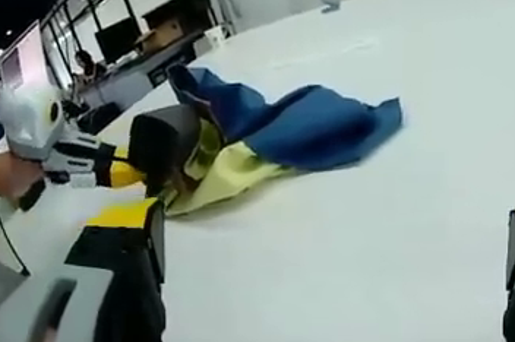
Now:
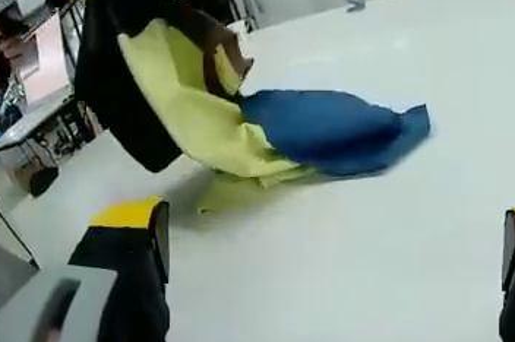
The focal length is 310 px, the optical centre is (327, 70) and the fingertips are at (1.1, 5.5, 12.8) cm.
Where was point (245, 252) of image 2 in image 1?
[231, 248]
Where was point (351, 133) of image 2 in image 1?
[329, 128]
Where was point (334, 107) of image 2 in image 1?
[311, 103]
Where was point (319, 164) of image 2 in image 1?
[299, 162]
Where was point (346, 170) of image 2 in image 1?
[324, 164]
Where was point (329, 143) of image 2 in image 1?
[308, 141]
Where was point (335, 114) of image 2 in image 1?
[313, 111]
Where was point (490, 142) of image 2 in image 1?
[464, 131]
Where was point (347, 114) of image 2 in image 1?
[324, 110]
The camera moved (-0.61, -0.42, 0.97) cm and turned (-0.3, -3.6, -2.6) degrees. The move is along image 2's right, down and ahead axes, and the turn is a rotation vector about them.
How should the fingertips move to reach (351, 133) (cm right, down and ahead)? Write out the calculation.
Same point in image 1: (329, 128)
Lens distortion: small
With the camera's turn undone = (329, 128) rotated by (0.3, 3.6, 2.6) degrees = (346, 127)
Parallax in y = 127 − 133 = -6 px, too small to triangulate
Estimated depth ≈ 27.4 cm
Right of the camera ≈ 2.2 cm
Down from the camera ≈ 5.7 cm
Offset = (right, down, depth) − fingertips = (2.2, 5.7, 27.4) − (1.1, 5.5, 12.8) = (1.1, 0.2, 14.6) cm
Would the fingertips close on that exact spot? no
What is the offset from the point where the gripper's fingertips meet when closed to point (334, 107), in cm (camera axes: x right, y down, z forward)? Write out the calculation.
Same point in image 1: (311, 103)
Lens distortion: small
With the camera's turn undone = (311, 103) rotated by (0.3, 3.6, 2.6) degrees = (329, 101)
Parallax in y = 101 − 107 = -6 px, too small to triangulate
Estimated depth ≈ 29.4 cm
Right of the camera = (x − centre x) × depth ÷ focal length = (334 − 327) × 29.4 ÷ 310 = 0.7 cm
Down from the camera = (y − centre y) × depth ÷ focal length = (107 − 70) × 29.4 ÷ 310 = 3.5 cm
Offset = (right, down, depth) − fingertips = (0.7, 3.5, 29.4) − (1.1, 5.5, 12.8) = (-0.4, -2.0, 16.6) cm
Would the fingertips close on that exact spot? no
